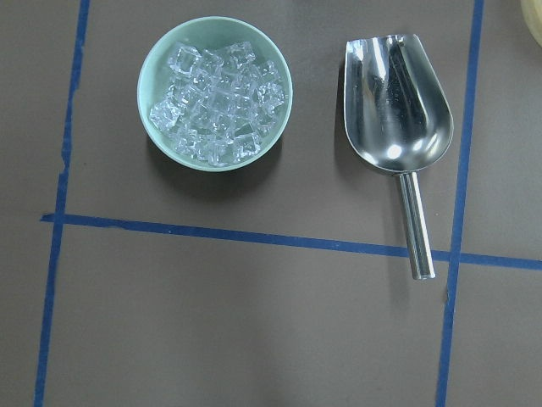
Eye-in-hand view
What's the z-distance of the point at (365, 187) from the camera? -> ~397mm
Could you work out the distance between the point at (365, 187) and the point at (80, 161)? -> ~290mm
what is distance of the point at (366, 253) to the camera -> ~396mm
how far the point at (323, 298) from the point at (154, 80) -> ~264mm
